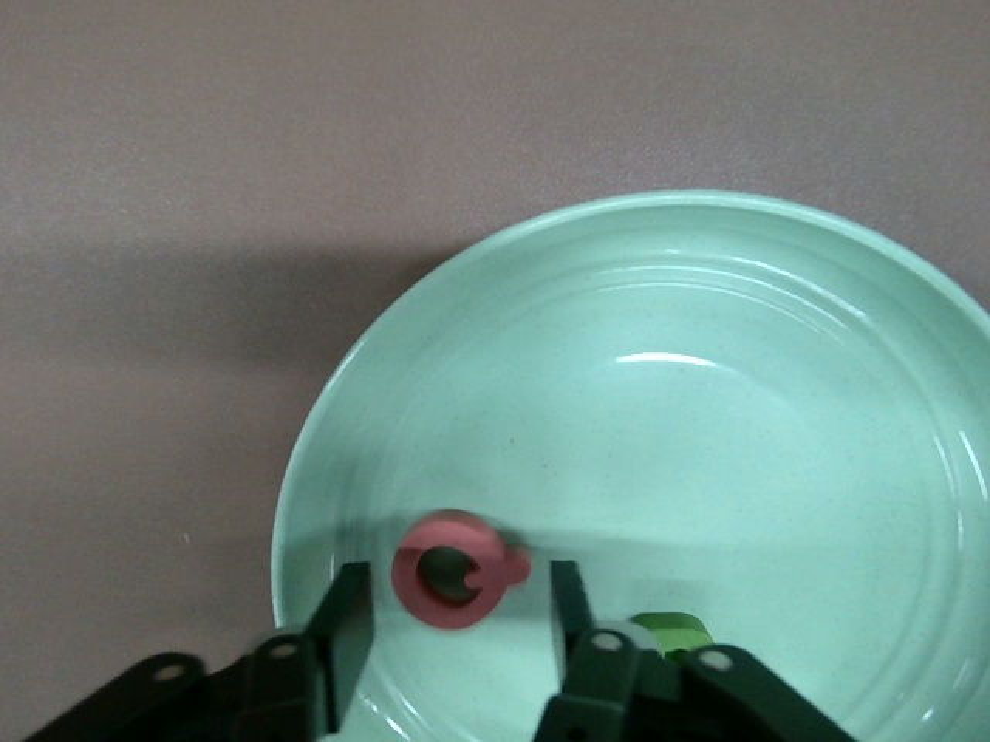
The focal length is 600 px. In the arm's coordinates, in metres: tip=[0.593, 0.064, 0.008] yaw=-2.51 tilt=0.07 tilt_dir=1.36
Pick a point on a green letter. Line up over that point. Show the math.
Green letter: pixel (669, 631)
Going straight down, the gripper lands at: (459, 588)
Gap right in the picture ≈ 0.057 m
Gap up in the picture ≈ -0.012 m
Picture right, in the arm's axes = (cos(yaw), sin(yaw)) = (cos(-2.51), sin(-2.51)) = (-0.807, -0.590)
Picture up, in the arm's axes = (-sin(yaw), cos(yaw)) = (0.590, -0.807)
Move = gap right · picture right + gap up · picture up = 0.057 · (-0.807, -0.590) + (-0.012) · (0.590, -0.807) = (-0.053, -0.024) m
Goal = tip + move = (0.593, 0.064) + (-0.053, -0.024) = (0.540, 0.040) m
Length of the move = √((-0.053)² + (-0.024)²) = 0.058 m
Lined up already (within 0.02 m)? 0.058 ≥ 0.02, so no
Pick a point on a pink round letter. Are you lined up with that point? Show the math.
Pink round letter: pixel (415, 588)
Going straight down, the gripper lands at: (459, 588)
Gap right in the picture ≈ -0.012 m
Gap up in the picture ≈ 0.002 m
Picture right, in the arm's axes = (cos(yaw), sin(yaw)) = (cos(-2.51), sin(-2.51)) = (-0.807, -0.590)
Picture up, in the arm's axes = (-sin(yaw), cos(yaw)) = (0.590, -0.807)
Move = gap right · picture right + gap up · picture up = -0.012 · (-0.807, -0.590) + 0.002 · (0.590, -0.807) = (0.011, 0.005) m
Goal = tip + move = (0.593, 0.064) + (0.011, 0.005) = (0.604, 0.069) m
Length of the move = √(0.011² + 0.005²) = 0.012 m
Lined up (within 0.02 m)? 0.012 < 0.02, so yes
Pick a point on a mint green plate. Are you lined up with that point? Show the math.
Mint green plate: pixel (743, 418)
Going straight down, the gripper lands at: (459, 588)
Gap right in the picture ≈ 0.076 m
Gap up in the picture ≈ 0.048 m
Picture right, in the arm's axes = (cos(yaw), sin(yaw)) = (cos(-2.51), sin(-2.51)) = (-0.807, -0.590)
Picture up, in the arm's axes = (-sin(yaw), cos(yaw)) = (0.590, -0.807)
Move = gap right · picture right + gap up · picture up = 0.076 · (-0.807, -0.590) + 0.048 · (0.590, -0.807) = (-0.033, -0.084) m
Goal = tip + move = (0.593, 0.064) + (-0.033, -0.084) = (0.560, -0.020) m
Length of the move = √((-0.033)² + (-0.084)²) = 0.090 m
Lined up (within 0.02 m)? 0.090 ≥ 0.02, so no
